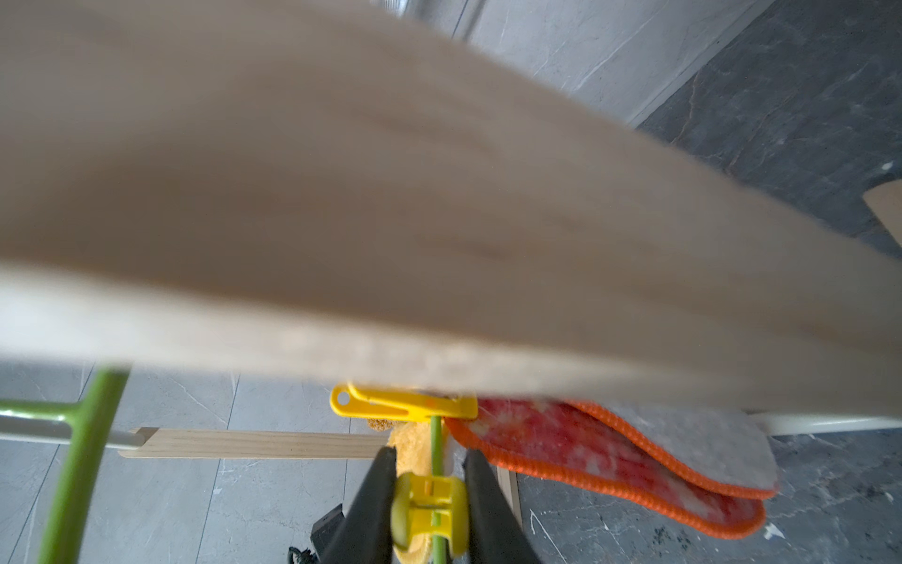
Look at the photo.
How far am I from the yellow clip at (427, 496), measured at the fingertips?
0.5 in.
